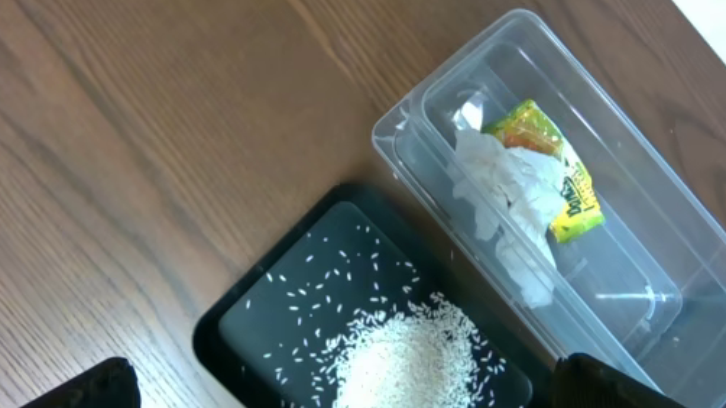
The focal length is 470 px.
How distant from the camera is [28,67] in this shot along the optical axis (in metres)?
0.379

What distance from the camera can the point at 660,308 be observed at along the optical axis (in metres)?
0.455

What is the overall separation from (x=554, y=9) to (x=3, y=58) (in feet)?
1.690

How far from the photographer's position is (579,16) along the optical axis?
499mm

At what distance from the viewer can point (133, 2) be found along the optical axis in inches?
15.96

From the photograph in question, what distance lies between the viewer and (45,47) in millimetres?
385

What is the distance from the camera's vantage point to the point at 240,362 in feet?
1.232

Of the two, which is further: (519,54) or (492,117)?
(492,117)

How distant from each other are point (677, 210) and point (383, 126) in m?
0.250

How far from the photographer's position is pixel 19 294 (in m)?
0.352

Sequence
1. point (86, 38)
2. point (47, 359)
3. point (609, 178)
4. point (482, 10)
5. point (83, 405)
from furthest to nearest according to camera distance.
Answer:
point (482, 10) → point (609, 178) → point (86, 38) → point (47, 359) → point (83, 405)

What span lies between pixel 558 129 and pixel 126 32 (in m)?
0.390

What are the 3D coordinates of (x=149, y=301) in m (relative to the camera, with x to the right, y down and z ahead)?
(-0.172, 0.079, 0.370)

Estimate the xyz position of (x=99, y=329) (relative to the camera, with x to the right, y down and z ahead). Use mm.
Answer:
(-209, 99, 359)

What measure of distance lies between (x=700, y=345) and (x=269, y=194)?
38.8 cm

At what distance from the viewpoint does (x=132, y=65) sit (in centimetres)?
39.7

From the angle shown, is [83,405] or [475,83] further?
[475,83]

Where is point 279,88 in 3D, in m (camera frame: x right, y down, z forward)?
(-0.075, -0.102, 0.420)

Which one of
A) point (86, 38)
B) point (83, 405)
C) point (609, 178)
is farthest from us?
point (609, 178)

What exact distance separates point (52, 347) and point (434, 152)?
0.335 m

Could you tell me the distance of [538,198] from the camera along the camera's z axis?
399mm

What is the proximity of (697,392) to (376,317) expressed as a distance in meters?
0.256

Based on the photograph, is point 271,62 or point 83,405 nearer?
point 83,405
